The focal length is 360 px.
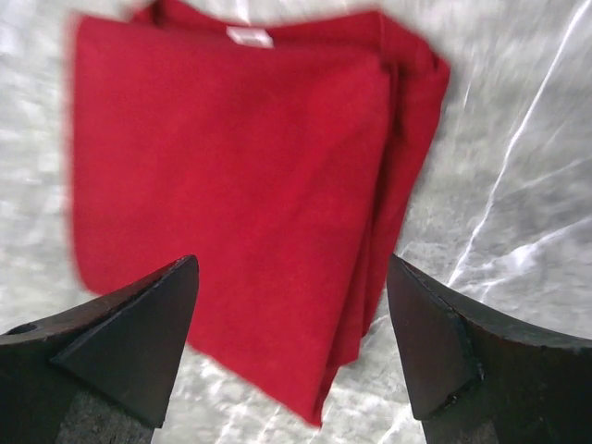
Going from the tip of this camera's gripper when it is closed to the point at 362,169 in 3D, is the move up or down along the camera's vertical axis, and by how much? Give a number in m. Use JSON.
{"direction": "up", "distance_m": 0.044}

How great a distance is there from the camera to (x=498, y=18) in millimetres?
180

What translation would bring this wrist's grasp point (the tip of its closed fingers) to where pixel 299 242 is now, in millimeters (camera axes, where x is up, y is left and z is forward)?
(6, -3, 56)

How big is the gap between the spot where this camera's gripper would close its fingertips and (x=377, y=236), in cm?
7.6

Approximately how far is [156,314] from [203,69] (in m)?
0.155

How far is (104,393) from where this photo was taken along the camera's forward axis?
8.1cm

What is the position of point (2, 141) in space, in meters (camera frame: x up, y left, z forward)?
(0.077, 0.293, 0.350)

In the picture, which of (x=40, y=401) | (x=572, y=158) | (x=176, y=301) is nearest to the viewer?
(x=40, y=401)

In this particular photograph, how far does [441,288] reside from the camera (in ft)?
0.346

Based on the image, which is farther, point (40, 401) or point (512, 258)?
point (512, 258)

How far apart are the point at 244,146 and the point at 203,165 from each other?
3.3cm

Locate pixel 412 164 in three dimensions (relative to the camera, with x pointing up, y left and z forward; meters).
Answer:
(0.030, -0.058, 0.193)

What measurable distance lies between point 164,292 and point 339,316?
0.116 meters

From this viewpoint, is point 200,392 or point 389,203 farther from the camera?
point 200,392

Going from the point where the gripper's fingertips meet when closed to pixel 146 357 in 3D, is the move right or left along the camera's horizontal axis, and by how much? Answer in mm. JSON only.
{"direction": "left", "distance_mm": 39}

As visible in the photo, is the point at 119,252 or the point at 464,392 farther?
the point at 119,252

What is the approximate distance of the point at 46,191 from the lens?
0.341m

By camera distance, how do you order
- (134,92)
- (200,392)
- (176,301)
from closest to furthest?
(176,301) → (134,92) → (200,392)

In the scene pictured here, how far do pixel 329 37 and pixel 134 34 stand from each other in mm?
125

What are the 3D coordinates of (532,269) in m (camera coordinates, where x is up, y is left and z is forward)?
(-0.027, -0.126, 0.198)

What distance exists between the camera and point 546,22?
0.567 feet

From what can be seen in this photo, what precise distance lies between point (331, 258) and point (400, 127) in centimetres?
7.8

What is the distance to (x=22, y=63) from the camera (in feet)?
1.036

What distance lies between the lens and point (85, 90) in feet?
0.820

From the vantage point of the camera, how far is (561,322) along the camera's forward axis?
0.651ft

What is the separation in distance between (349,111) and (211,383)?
0.840 feet

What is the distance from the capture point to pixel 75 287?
1.167 ft
